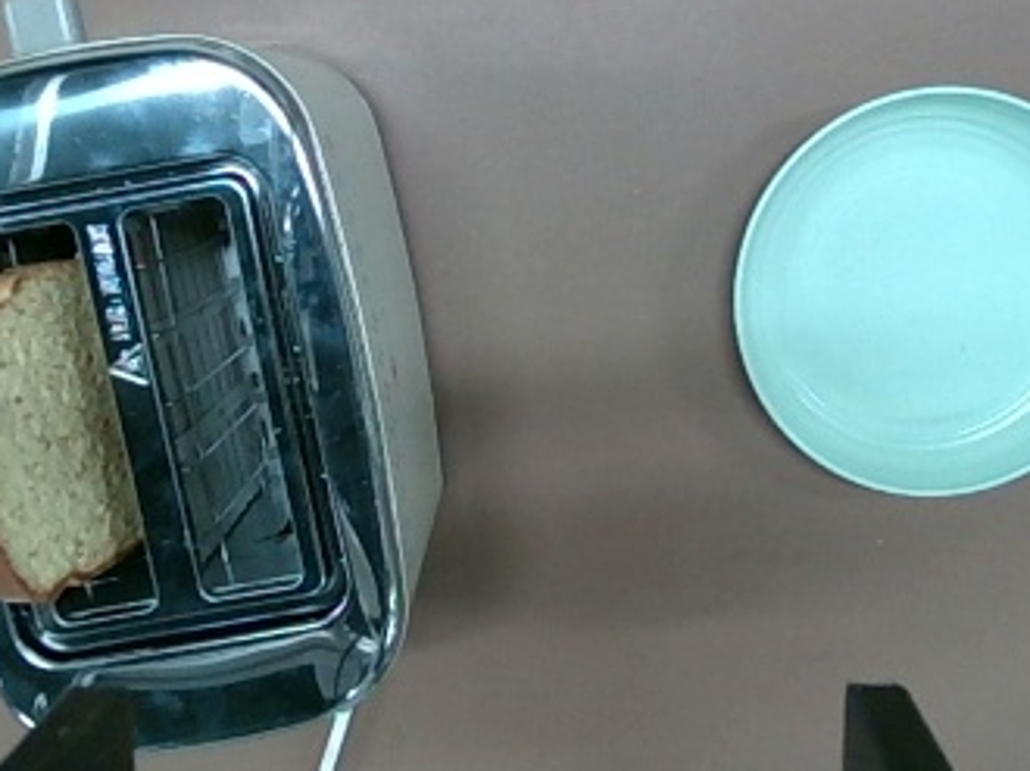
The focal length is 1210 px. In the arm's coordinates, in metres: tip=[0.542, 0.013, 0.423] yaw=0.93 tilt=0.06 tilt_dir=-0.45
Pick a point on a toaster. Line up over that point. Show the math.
Toaster: pixel (216, 185)
Where the gripper would land: (537, 249)
Error right in the image ~ -0.103 m
Error up in the image ~ 0.051 m
Image right, in the arm's axes = (cos(yaw), sin(yaw)) = (cos(0.93), sin(0.93)) = (0.598, 0.802)
Image up, in the arm's axes = (-sin(yaw), cos(yaw)) = (-0.802, 0.598)
Move = error right * image right + error up * image up = -0.103 * (0.598, 0.802) + 0.051 * (-0.802, 0.598) = (-0.102, -0.052) m
Target = tip + move = (0.542, 0.013) + (-0.102, -0.052) = (0.440, -0.039) m
Distance to move = sqrt((-0.102)**2 + (-0.052)**2) = 0.114 m
Lined up before the move (within 0.02 m)? 0.114 >= 0.02, so no
